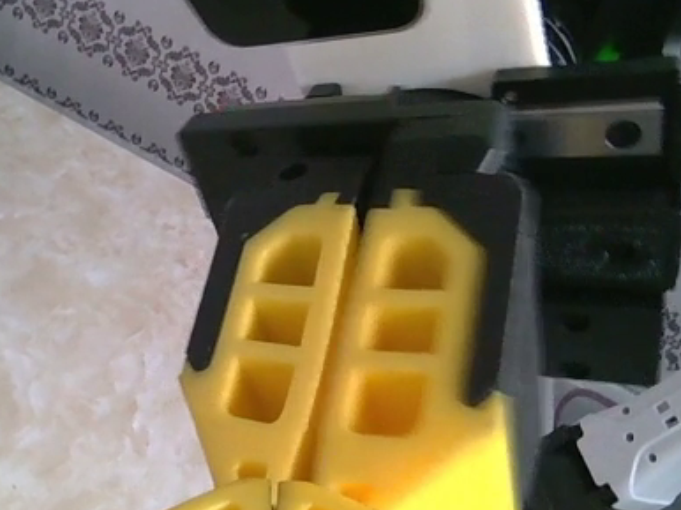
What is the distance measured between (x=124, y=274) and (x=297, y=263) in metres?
0.538

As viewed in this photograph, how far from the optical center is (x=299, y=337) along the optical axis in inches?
4.68

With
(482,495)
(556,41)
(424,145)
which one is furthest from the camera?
(556,41)

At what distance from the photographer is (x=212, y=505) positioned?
8.1 centimetres

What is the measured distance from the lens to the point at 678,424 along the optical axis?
460mm

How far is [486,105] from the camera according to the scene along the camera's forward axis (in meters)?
0.130

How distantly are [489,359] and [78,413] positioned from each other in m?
0.476

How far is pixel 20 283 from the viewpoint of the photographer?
568mm

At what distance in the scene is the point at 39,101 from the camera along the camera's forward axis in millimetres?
826

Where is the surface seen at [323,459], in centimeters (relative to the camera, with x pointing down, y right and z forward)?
(3.0, -0.3, 10.1)

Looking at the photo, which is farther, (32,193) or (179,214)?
(179,214)

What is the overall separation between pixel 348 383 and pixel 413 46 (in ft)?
0.235

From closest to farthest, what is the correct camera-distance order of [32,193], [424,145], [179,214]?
1. [424,145]
2. [32,193]
3. [179,214]

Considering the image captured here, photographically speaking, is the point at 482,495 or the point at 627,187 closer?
the point at 482,495

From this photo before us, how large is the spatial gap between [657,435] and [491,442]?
420 millimetres

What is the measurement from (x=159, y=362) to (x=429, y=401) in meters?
0.508

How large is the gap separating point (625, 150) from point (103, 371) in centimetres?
49.2

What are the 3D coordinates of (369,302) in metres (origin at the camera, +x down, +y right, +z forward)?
(0.008, 0.004, 0.112)

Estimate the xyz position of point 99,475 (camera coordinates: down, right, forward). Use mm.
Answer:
(159, -174, 484)

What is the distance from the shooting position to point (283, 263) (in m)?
0.124

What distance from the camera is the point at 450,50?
140 mm

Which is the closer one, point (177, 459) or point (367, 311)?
point (367, 311)

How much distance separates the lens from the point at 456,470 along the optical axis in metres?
0.098
